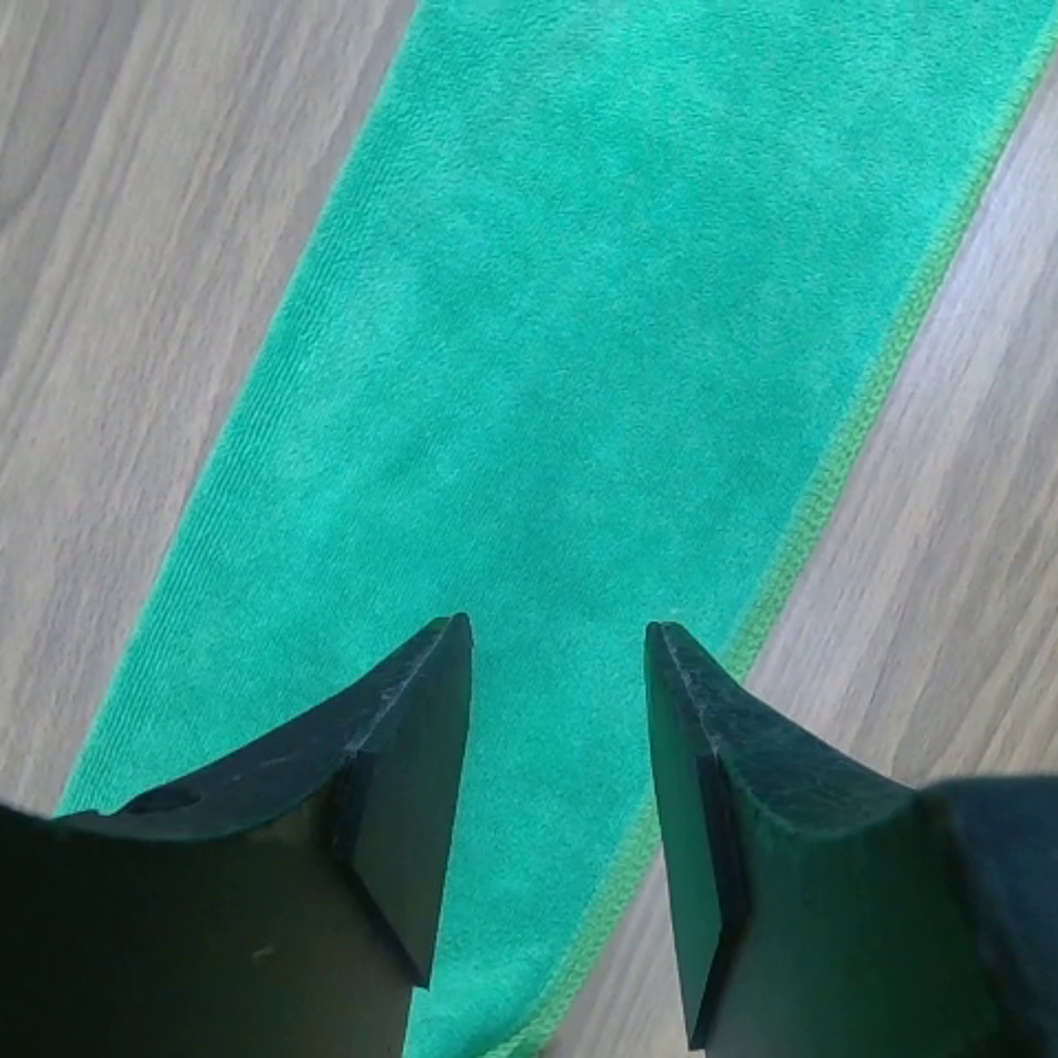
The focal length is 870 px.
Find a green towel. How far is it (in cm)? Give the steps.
Position in the image: (620, 274)
Edge pixels: (284, 302), (802, 556)
Size in the image = sqrt((802 - 284)^2 + (556 - 302)^2) = 577 px
Physical size: about 15.4 cm
Distance = focal length * physical size / size in the image = 870 * 15.4 / 577 = 23.2 cm
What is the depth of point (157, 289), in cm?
22.4
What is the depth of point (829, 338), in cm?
22.8
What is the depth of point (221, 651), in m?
0.234
